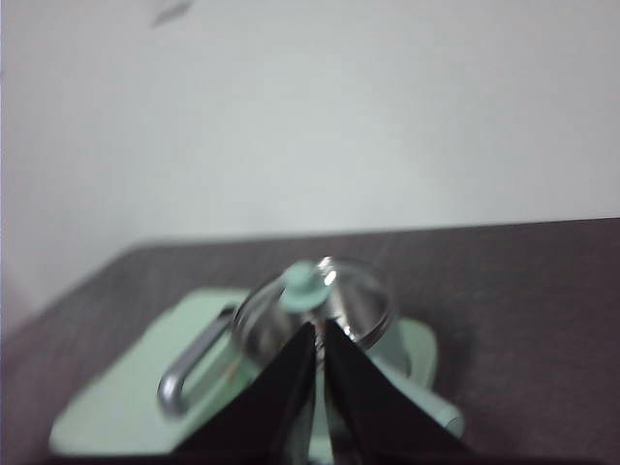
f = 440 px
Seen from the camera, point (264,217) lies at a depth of 36 in.
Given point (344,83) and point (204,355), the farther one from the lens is point (344,83).
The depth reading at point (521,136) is 25 in.
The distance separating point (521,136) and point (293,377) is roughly 26 in.
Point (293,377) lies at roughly 3 in from the camera.
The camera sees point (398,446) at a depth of 3 in.
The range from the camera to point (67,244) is 51 in.
